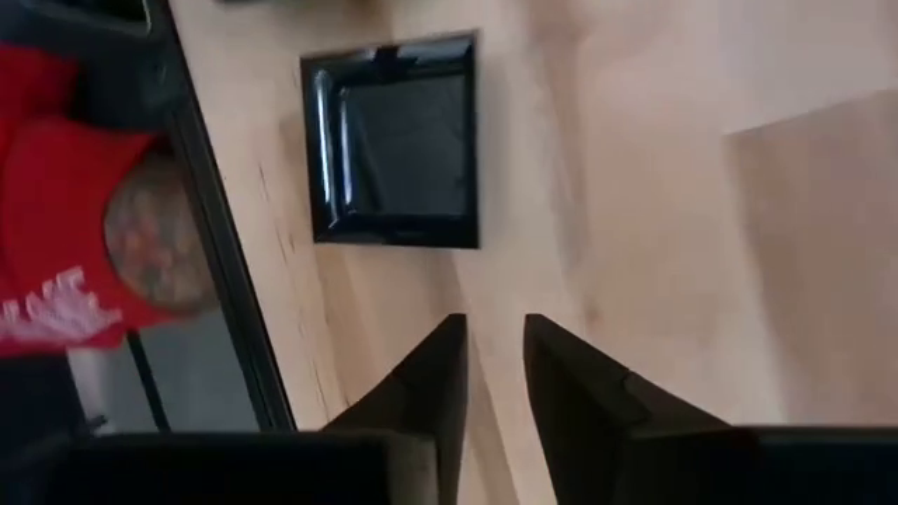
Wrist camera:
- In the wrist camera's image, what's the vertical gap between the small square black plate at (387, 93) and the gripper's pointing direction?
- up by 53 mm
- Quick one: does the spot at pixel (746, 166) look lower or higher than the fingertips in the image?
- higher
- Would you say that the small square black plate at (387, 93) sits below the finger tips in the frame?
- no
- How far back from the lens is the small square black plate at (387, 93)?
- 149 mm
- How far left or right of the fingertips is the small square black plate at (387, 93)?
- left by 33 mm
